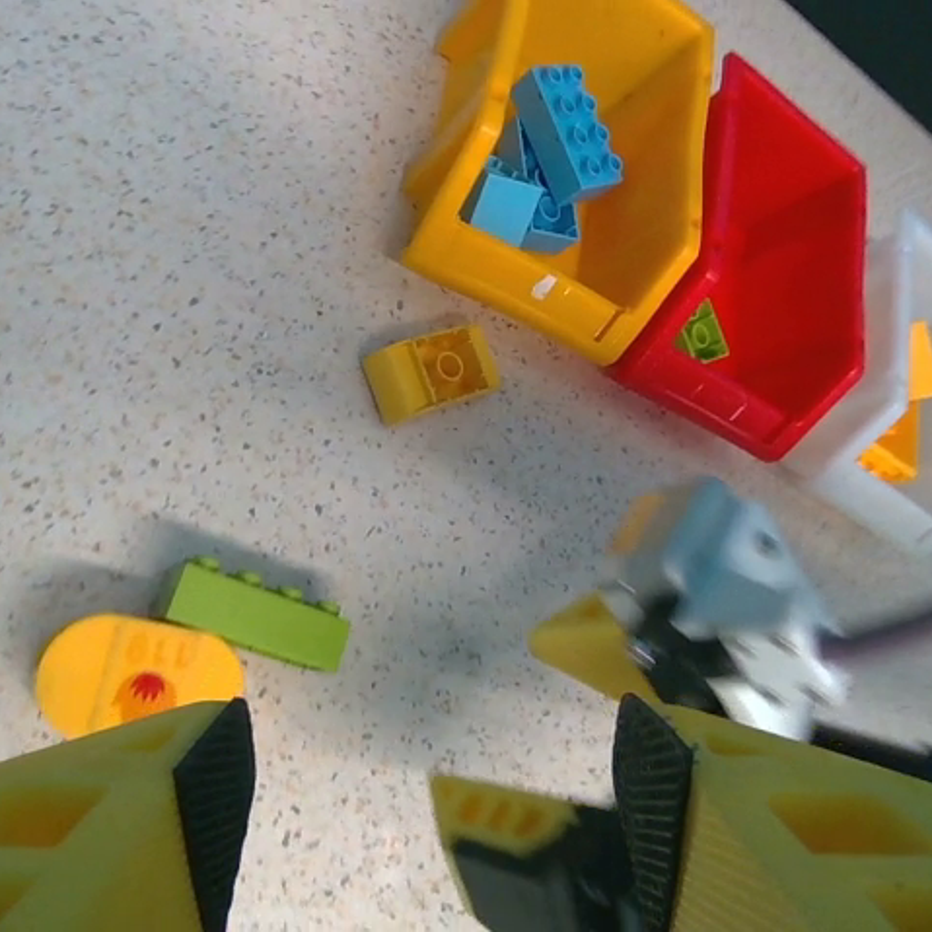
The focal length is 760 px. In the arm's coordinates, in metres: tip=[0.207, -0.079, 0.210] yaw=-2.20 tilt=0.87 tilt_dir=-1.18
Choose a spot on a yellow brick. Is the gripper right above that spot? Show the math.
Yellow brick: at (430, 372)
Where the gripper would land: (154, 682)
Error right in the picture ≈ 0.107 m
Error up in the picture ≈ 0.126 m
Picture right, in the arm's axes = (cos(yaw), sin(yaw)) = (cos(-2.20), sin(-2.20)) = (-0.589, -0.808)
Picture up, in the arm's axes = (-sin(yaw), cos(yaw)) = (0.808, -0.589)
Move = error right × picture right + error up × picture up = 0.107 × (-0.589, -0.808) + 0.126 × (0.808, -0.589) = (0.039, -0.161) m
Goal = tip + move = (0.207, -0.079) + (0.039, -0.161) = (0.246, -0.240) m
Distance to move = √(0.039² + (-0.161)²) = 0.166 m
Lined up (within 0.02 m)? 0.166 ≥ 0.02, so no
